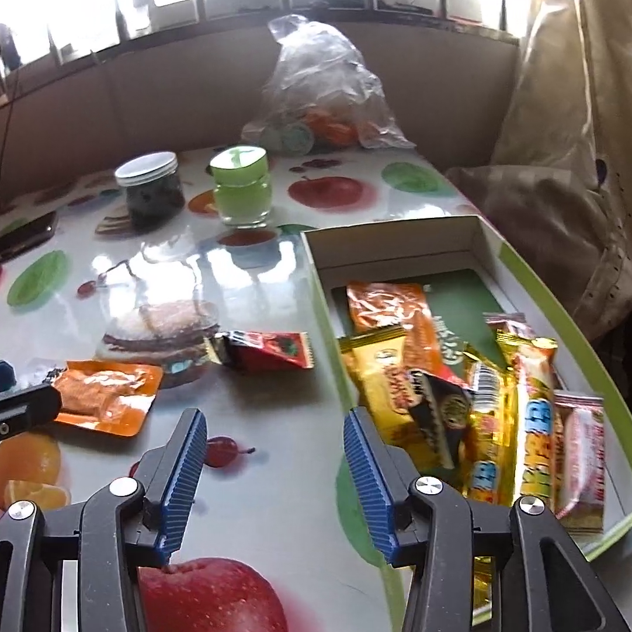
**Question:** Which way, left or right, is the wrong direction to pan the camera to centre the dark-filled jar at pixel 151,185? Format: JSON
**Answer:** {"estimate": "right"}

**Question:** In the camera image, is it false that the green-lidded jar at pixel 239,169 isn't on the phone's left? Format: JSON
**Answer:** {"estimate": "no"}

**Question:** Taking error as where the robot ended minus where it should be, in image x increasing rightward: if it should be at the phone but ended at the green-lidded jar at pixel 239,169, is the error positive or negative? Format: JSON
**Answer:** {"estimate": "positive"}

**Question:** Imagine wiping the image blank with a sideways stroke beginning at the left border. Does the box at pixel 472,272 vanish ahead of the centre point? Format: JSON
**Answer:** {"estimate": "no"}

